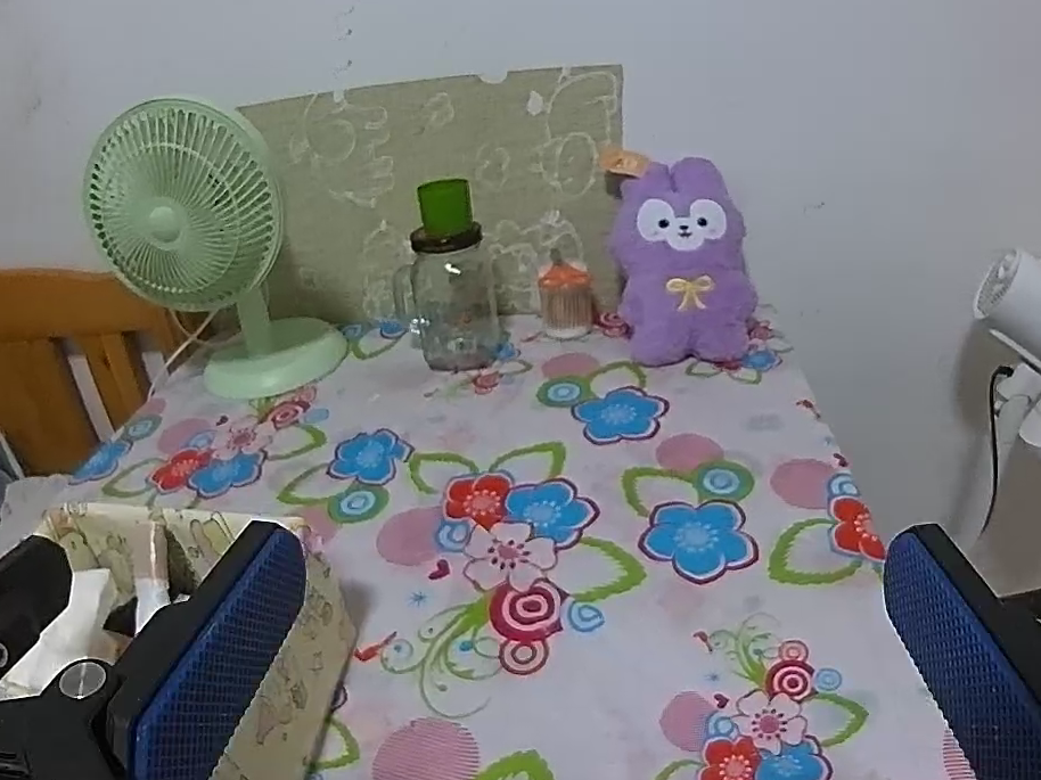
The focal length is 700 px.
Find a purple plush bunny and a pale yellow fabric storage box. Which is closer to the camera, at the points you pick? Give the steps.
Purple plush bunny: pixel (688, 261), depth ≈ 68.2 cm
Pale yellow fabric storage box: pixel (298, 690), depth ≈ 29.9 cm
Comparison: 29.9 < 68.2
Answer: pale yellow fabric storage box
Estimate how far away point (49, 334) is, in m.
0.819
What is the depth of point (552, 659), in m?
0.374
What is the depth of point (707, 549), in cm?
45.2
